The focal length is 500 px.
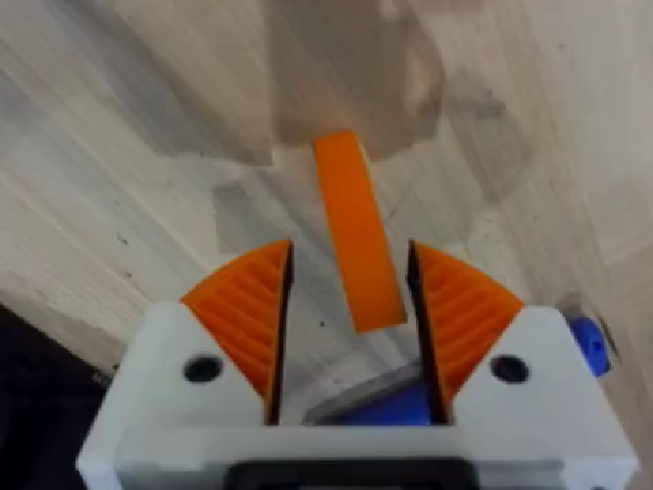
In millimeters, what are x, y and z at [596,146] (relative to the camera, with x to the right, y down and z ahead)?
(136, -50, 245)

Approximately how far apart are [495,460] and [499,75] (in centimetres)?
17.2

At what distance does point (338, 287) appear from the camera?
0.284 meters

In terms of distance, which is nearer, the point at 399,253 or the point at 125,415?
the point at 125,415

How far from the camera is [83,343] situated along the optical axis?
0.291 metres

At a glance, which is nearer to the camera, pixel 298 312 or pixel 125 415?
pixel 125 415

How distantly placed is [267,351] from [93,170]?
136 mm

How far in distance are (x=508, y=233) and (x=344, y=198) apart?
0.127 m

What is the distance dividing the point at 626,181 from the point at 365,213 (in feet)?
0.547

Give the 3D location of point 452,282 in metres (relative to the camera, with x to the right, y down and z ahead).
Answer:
(0.043, 0.013, 0.167)

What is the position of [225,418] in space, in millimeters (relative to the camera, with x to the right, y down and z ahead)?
(-25, 42, 123)

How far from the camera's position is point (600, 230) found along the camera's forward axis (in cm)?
27.8

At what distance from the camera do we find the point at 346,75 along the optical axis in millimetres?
214

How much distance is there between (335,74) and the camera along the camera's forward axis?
21.4cm

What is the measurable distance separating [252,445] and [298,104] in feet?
0.498

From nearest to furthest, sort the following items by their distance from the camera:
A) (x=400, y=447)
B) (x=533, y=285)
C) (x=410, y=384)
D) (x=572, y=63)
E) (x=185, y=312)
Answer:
(x=400, y=447)
(x=185, y=312)
(x=572, y=63)
(x=533, y=285)
(x=410, y=384)

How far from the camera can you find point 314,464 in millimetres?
106

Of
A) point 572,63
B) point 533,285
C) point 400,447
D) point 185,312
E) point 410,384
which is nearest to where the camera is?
point 400,447

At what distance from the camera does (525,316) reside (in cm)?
15.1

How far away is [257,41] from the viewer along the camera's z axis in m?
0.204

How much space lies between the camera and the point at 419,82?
219mm

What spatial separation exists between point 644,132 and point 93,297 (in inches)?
11.76

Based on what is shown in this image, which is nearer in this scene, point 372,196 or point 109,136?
point 372,196
